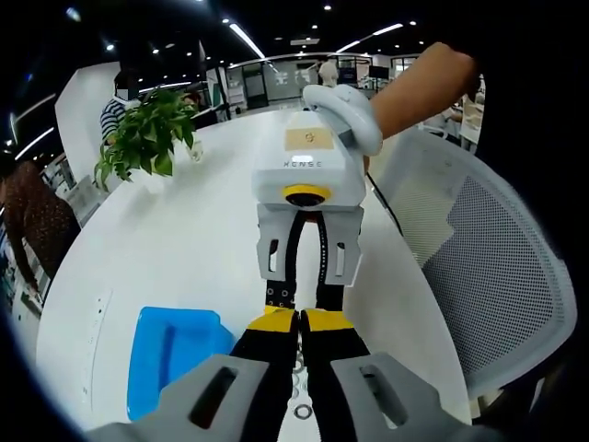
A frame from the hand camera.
the surface at <255, 124> vs the surface at <271, 101>, which is further away the surface at <271, 101>
Which sits closer to the camera, the surface at <190, 341> or the surface at <271, 109>, in this frame? the surface at <190, 341>
how far away is the surface at <344, 224> from the camera in this shot
Round it. 15 cm
